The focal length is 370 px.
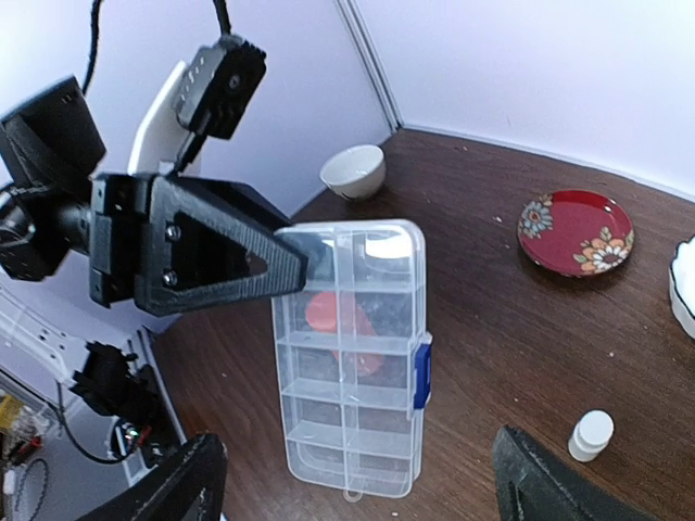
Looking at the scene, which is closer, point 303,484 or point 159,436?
point 303,484

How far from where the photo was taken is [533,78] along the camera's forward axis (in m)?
0.500

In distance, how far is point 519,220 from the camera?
1.487 ft

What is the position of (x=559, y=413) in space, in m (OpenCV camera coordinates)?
(0.198, 0.148, 0.293)

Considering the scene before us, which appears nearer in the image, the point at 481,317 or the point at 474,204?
the point at 481,317

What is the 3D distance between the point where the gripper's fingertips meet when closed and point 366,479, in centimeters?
7.3

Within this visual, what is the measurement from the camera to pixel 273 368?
1.537ft

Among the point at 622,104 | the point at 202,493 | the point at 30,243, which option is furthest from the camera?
the point at 622,104

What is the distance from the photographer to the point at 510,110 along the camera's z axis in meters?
0.580

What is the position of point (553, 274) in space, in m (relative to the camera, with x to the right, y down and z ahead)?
(0.243, 0.020, 0.401)

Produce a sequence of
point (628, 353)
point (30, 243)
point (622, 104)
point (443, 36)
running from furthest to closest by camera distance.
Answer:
1. point (443, 36)
2. point (622, 104)
3. point (628, 353)
4. point (30, 243)

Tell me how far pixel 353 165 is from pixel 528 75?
355 millimetres

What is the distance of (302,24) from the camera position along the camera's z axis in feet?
2.081

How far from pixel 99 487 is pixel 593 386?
68.7cm

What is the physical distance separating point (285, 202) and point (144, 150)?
23.85 inches

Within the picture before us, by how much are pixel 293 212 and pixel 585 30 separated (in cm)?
64.8

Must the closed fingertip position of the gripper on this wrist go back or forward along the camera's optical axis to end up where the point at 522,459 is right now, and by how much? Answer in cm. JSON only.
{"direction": "back", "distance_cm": 1.9}

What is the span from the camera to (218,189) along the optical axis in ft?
0.598

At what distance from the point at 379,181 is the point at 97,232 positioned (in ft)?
1.707

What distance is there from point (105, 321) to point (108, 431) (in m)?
0.219

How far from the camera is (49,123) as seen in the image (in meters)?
0.147

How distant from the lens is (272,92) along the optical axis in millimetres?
657

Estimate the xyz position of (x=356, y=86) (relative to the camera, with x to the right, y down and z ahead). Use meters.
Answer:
(0.009, -0.385, 0.768)

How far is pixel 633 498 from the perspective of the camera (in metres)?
0.205

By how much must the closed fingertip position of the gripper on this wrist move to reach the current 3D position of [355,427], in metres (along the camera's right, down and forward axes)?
(0.000, 0.019, 0.057)

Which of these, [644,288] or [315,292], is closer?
[315,292]

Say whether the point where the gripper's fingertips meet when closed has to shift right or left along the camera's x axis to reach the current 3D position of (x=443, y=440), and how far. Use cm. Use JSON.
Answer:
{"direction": "right", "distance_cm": 8.7}
